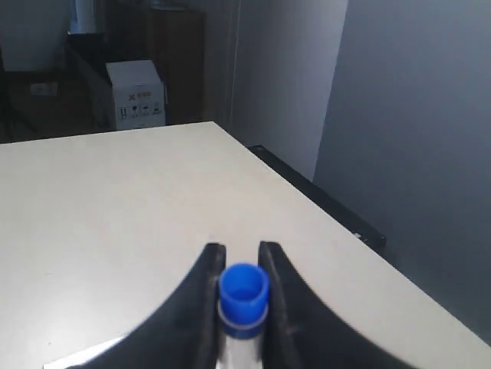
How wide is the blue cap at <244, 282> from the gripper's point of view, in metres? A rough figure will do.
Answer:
Just about 0.01 metres.
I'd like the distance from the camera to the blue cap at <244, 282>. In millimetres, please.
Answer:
94 millimetres from the camera.
